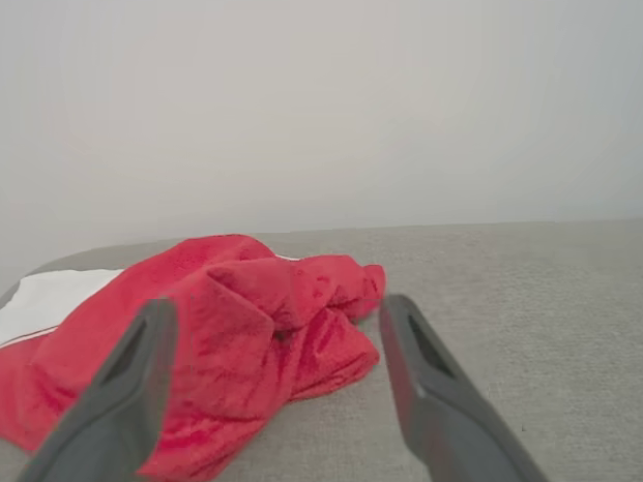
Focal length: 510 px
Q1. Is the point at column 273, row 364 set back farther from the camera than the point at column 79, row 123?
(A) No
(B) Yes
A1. A

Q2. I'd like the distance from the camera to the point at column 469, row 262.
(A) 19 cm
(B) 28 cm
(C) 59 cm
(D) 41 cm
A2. D

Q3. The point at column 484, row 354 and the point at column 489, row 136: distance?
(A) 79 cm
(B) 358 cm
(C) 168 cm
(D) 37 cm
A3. D

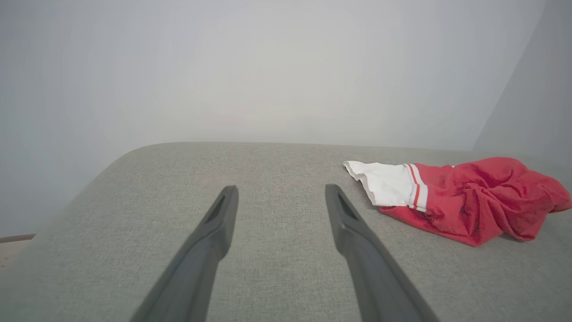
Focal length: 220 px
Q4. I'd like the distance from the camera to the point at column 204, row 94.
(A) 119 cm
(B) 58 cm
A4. B

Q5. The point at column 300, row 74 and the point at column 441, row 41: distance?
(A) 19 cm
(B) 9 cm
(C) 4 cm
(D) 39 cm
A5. D

